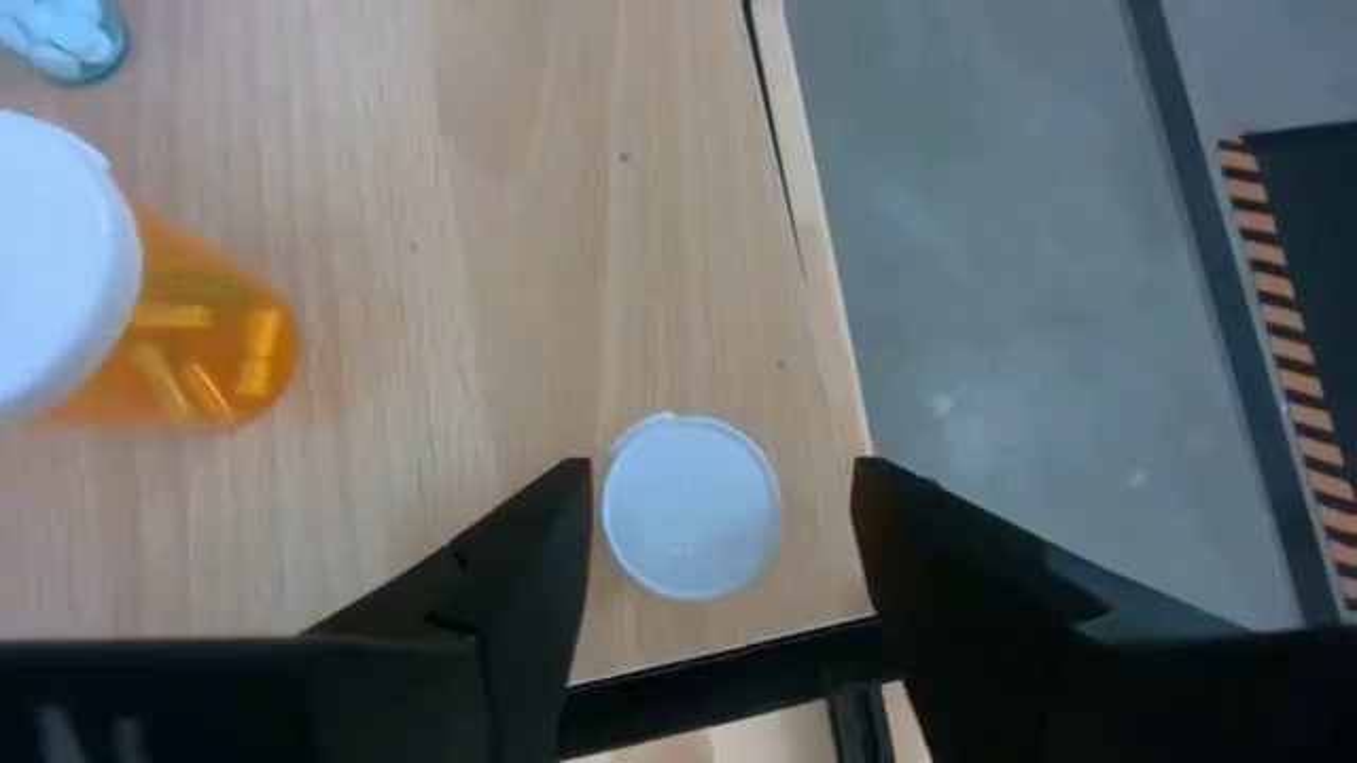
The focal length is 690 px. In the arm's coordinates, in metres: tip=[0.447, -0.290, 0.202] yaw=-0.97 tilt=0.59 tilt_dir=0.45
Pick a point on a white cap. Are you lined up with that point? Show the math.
White cap: at (68, 223)
Spot straight below the gripper: (738, 495)
Gap right in the image ~ -0.095 m
Gap up in the image ~ 0.036 m
Image right, in the arm's axes = (cos(yaw), sin(yaw)) = (cos(-0.97), sin(-0.97)) = (0.565, -0.825)
Image up, in the arm's axes = (-sin(yaw), cos(yaw)) = (0.825, 0.565)
Move = gap right * image right + gap up * image up = -0.095 * (0.565, -0.825) + 0.036 * (0.825, 0.565) = (-0.024, 0.099) m
New position = tip + move = (0.447, -0.290) + (-0.024, 0.099) = (0.423, -0.191) m
Length of the move = sqrt((-0.024)**2 + 0.099**2) = 0.102 m
Lined up (within 0.02 m)? 0.102 >= 0.02, so no
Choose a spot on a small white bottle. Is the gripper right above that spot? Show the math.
Small white bottle: at (45, 34)
Spot straight below the gripper: (738, 495)
Gap right in the image ~ -0.143 m
Gap up in the image ~ 0.099 m
Image right, in the arm's axes = (cos(yaw), sin(yaw)) = (cos(-0.97), sin(-0.97)) = (0.565, -0.825)
Image up, in the arm's axes = (-sin(yaw), cos(yaw)) = (0.825, 0.565)
Move = gap right * image right + gap up * image up = -0.143 * (0.565, -0.825) + 0.099 * (0.825, 0.565) = (0.001, 0.174) m
New position = tip + move = (0.447, -0.290) + (0.001, 0.174) = (0.448, -0.116) m
Length of the move = sqrt(0.001**2 + 0.174**2) = 0.174 m
Lined up (within 0.02 m)? 0.174 >= 0.02, so no
